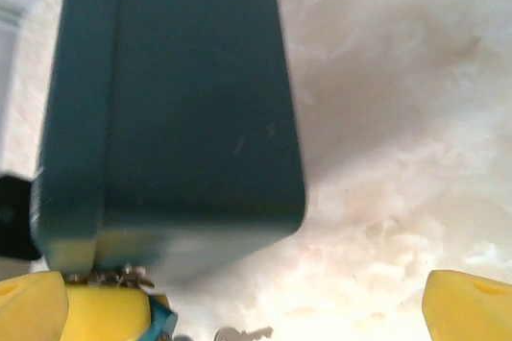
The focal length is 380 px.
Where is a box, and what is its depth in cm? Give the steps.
Location: (177, 96)
Edges: (48, 91), (292, 100)
Apparent size = √((292 - 48)² + (100 - 91)²) = 244 px
Actual size ≈ 7.3 cm
Depth = focal length · actual size / apparent size = 380 · 7.3 / 244 = 11.4 cm
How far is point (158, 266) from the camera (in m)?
0.161
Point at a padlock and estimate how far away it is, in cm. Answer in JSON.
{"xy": [152, 333], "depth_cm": 14.3}
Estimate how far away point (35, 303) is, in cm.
8.2
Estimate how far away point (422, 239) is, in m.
0.164
